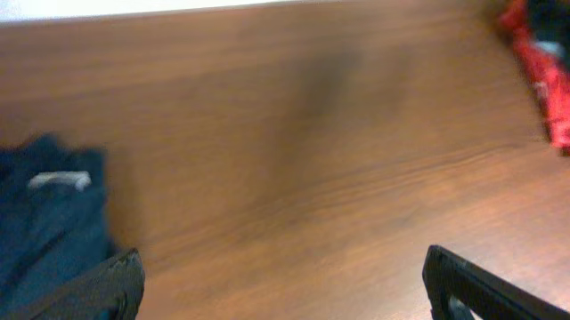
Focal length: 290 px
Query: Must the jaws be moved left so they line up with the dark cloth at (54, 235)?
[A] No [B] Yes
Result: B
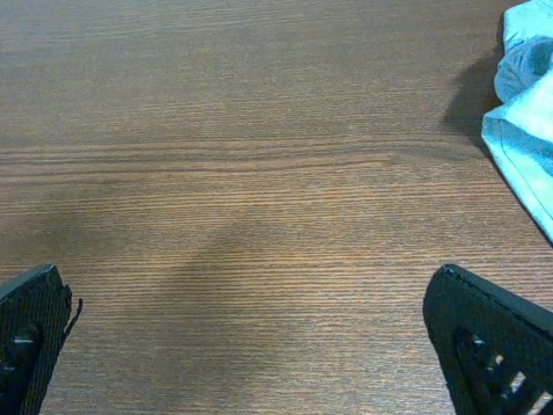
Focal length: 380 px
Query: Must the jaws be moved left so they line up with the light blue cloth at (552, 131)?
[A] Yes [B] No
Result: B
